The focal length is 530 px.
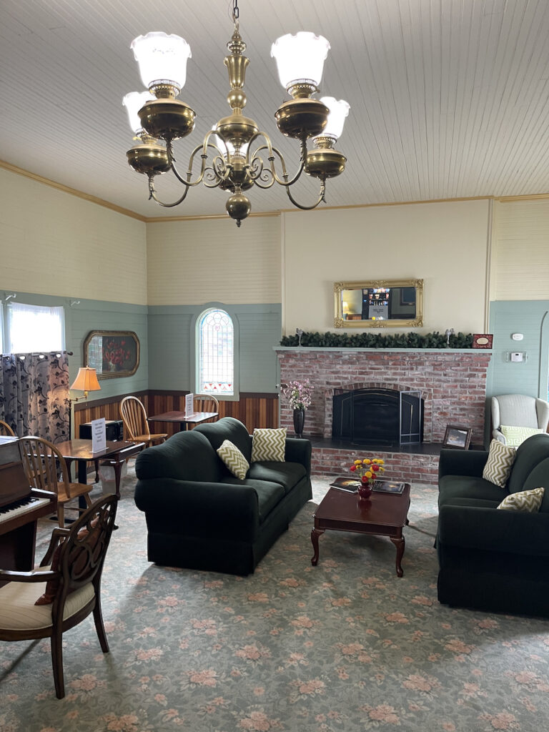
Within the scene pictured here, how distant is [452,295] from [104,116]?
5059mm

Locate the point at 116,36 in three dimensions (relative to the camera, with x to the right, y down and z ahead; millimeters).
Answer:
(-979, -2044, 3283)

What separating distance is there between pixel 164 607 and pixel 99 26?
12.4ft

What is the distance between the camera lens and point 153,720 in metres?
2.61

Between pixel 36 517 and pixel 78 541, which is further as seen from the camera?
pixel 36 517

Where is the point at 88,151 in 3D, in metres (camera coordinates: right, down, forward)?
(-1.90, -2.19, 5.41)

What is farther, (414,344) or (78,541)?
(414,344)

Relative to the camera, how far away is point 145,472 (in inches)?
168

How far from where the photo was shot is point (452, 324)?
7469 millimetres

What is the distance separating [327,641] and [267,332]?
553 cm

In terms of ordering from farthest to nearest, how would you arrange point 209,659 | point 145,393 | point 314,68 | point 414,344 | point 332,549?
point 145,393 → point 414,344 → point 332,549 → point 209,659 → point 314,68

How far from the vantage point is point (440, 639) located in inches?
131

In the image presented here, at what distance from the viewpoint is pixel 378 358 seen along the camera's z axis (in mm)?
7578

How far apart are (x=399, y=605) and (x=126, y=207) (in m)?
6.57

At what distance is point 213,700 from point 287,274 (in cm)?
621

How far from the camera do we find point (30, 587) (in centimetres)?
294

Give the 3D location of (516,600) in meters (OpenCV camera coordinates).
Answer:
(1.65, 1.60, 3.60)

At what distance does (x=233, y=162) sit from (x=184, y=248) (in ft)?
19.6

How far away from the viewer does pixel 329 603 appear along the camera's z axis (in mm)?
3766

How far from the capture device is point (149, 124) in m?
2.28

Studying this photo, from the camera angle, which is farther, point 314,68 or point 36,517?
point 36,517

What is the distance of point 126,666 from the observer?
9.98ft

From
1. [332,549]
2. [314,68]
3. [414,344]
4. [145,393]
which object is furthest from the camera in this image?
[145,393]
